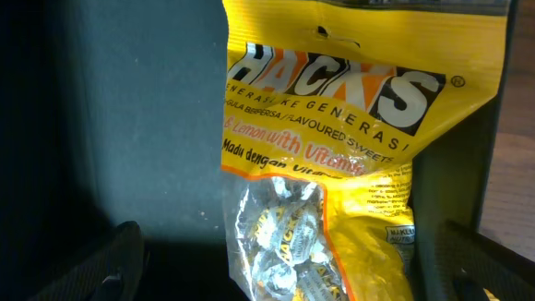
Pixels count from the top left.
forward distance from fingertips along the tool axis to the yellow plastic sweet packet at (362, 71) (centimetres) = 3.2
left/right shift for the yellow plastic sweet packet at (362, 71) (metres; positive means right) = 0.027
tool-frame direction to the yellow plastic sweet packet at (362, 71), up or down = up
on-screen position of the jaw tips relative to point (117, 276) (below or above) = above
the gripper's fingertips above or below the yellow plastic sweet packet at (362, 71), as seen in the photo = below
